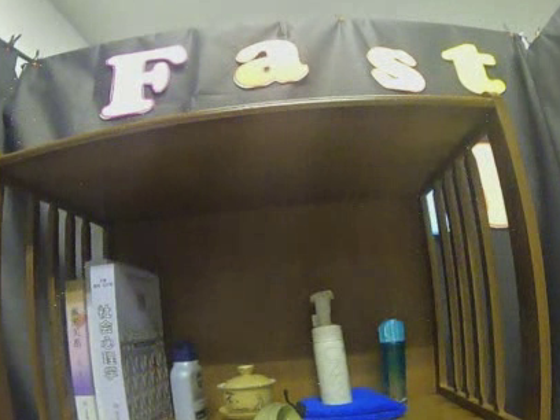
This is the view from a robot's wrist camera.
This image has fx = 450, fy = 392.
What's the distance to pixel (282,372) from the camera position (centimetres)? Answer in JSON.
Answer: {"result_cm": 65.2}
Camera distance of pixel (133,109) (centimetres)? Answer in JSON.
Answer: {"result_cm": 136.0}
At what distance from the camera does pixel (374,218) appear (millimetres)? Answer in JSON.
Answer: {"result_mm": 726}
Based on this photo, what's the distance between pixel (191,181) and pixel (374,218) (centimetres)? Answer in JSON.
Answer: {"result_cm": 30.8}
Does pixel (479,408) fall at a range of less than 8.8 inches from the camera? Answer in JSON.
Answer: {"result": false}
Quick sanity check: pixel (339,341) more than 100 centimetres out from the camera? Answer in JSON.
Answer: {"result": false}
